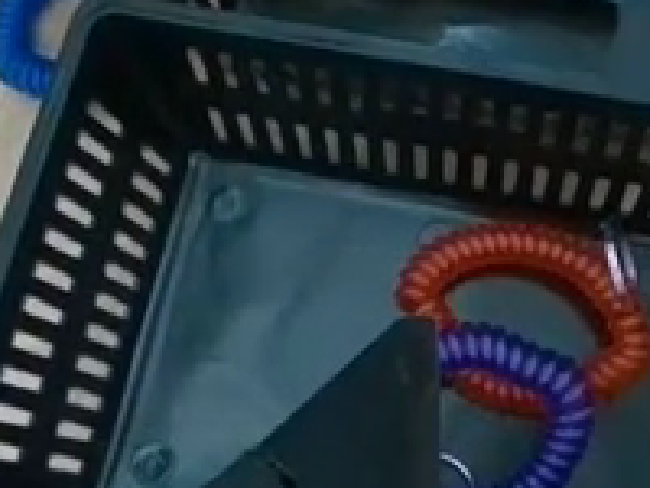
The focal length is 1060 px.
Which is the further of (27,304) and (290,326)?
(290,326)

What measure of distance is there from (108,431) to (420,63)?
10.7cm

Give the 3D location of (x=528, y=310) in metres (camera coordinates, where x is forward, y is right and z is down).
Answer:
(0.239, 0.047, 0.015)

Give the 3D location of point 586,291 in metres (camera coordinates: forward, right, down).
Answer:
(0.231, 0.059, 0.010)

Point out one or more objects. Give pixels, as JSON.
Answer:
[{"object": "red coil band", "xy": [521, 297]}]

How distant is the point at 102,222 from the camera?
229mm

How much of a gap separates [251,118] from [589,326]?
0.090 m

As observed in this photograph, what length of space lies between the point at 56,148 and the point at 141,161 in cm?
3.0

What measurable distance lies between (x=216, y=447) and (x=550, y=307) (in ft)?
0.267

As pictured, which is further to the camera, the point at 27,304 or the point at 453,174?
the point at 453,174

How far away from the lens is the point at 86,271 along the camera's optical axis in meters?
0.227

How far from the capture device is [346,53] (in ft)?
0.682

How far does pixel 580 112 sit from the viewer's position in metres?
0.204

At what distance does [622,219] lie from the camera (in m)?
0.237

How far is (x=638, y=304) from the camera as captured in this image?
0.756 ft

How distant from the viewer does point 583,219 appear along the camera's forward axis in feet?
0.794

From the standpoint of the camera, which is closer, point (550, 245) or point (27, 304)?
point (27, 304)

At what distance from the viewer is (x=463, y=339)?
226mm
